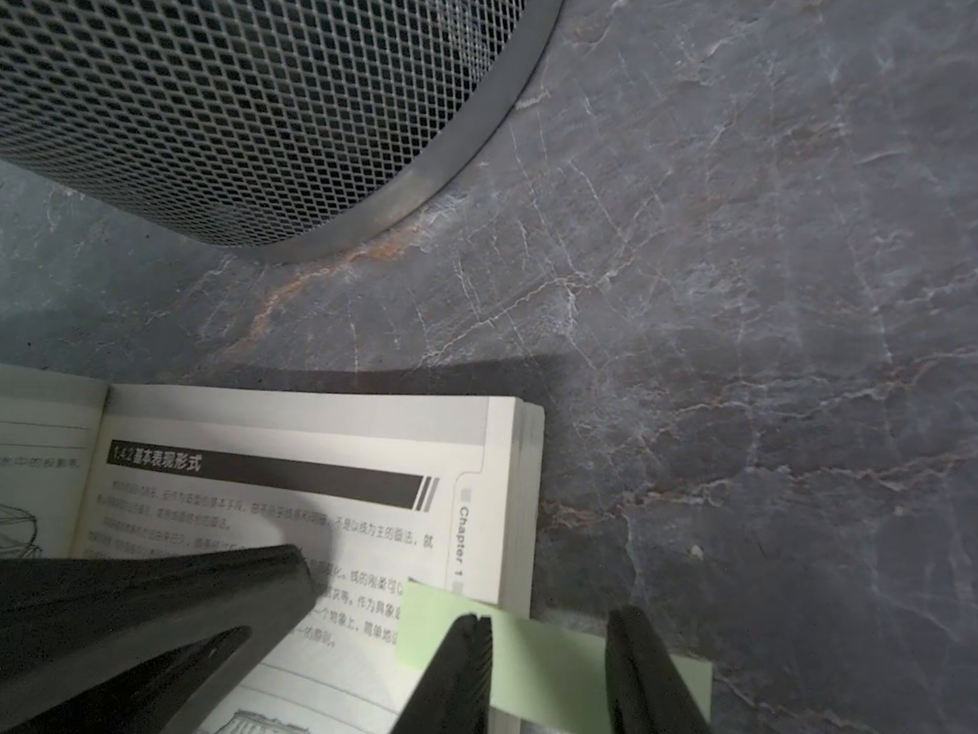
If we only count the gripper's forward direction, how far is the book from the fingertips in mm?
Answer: 74
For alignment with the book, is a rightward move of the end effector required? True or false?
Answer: false
